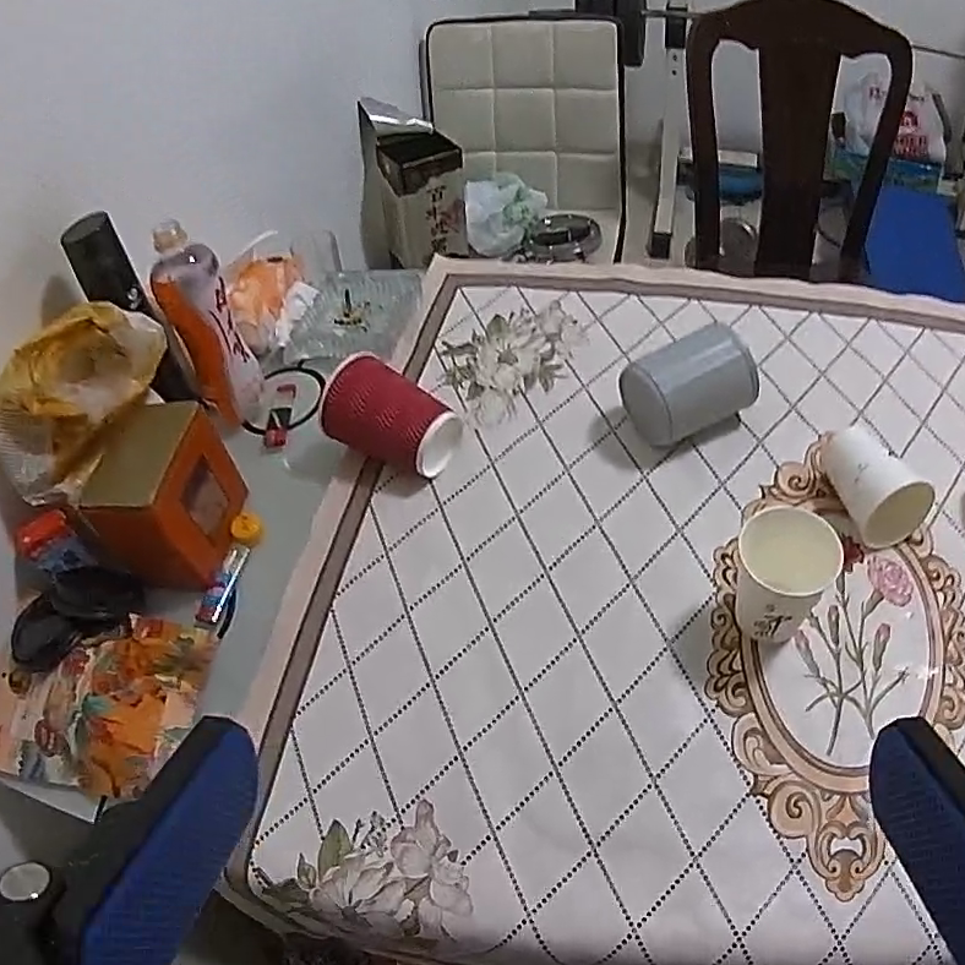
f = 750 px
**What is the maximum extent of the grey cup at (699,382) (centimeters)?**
roughly 11.7 centimeters

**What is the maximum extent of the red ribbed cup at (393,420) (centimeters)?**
roughly 12.4 centimeters

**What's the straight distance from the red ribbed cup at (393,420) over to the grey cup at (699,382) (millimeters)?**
roughly 255 millimeters

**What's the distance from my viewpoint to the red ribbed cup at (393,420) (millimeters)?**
roughly 608 millimeters

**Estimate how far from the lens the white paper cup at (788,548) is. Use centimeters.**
roughly 48.4 centimeters

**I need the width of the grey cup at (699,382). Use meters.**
roughly 0.075 meters

